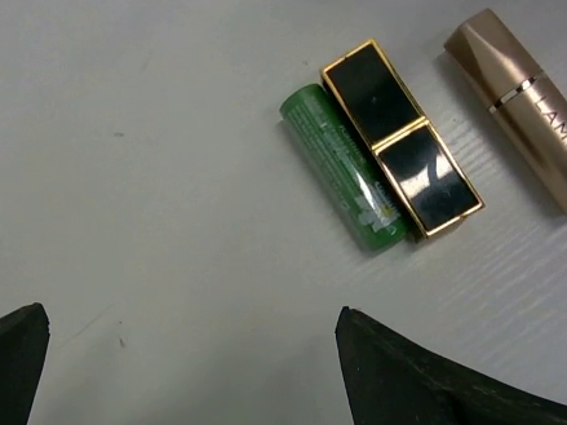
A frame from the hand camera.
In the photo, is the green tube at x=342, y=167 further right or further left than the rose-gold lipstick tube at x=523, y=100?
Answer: left
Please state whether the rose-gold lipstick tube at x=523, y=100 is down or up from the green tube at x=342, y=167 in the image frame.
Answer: up
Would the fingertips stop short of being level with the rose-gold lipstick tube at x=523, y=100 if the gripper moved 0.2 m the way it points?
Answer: nope
